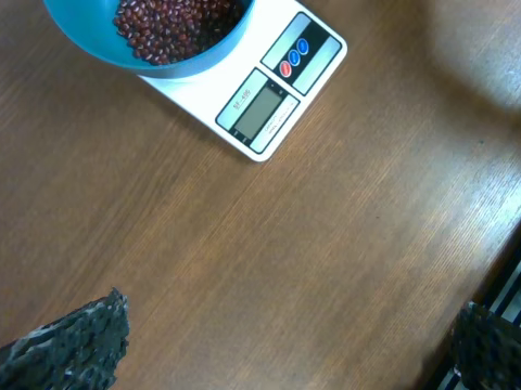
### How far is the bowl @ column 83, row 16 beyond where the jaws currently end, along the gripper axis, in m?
Roughly 0.250 m

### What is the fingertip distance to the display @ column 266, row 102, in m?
Roughly 0.280 m

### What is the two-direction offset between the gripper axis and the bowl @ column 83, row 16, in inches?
Left by 6.9 in; up by 3.1 in

